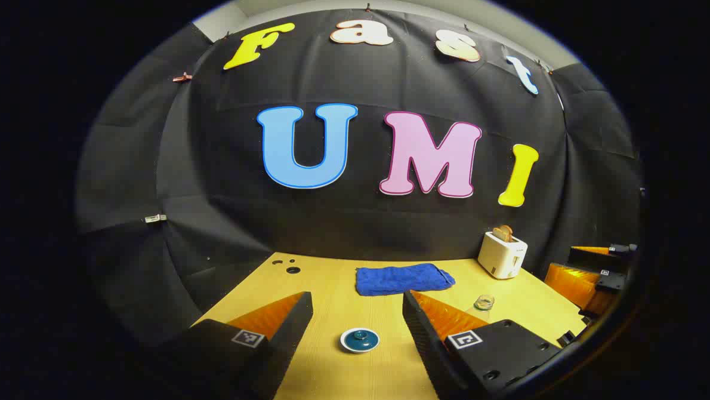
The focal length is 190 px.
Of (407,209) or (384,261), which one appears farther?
(384,261)

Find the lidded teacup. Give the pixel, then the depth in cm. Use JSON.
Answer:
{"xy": [360, 339], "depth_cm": 28.5}

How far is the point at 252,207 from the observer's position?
660mm

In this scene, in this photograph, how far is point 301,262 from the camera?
725mm

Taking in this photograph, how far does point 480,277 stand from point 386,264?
0.400 metres

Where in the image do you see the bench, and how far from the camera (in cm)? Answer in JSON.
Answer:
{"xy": [336, 275], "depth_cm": 64.5}

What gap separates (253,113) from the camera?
1.784 ft

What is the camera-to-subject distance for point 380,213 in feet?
2.158

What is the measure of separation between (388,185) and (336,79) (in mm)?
459

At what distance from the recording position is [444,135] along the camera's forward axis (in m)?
0.561

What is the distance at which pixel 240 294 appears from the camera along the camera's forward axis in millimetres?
450

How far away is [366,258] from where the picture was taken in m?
0.741

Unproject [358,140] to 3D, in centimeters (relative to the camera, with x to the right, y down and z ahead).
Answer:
(1.3, -21.9, 58.2)

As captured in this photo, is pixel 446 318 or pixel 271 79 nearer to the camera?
pixel 446 318

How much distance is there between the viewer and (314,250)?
73.9cm

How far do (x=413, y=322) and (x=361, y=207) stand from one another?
55.5cm

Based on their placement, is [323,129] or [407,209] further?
[407,209]

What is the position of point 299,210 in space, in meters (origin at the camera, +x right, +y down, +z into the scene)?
(-0.200, 0.042, 0.665)

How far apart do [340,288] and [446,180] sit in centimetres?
55.1
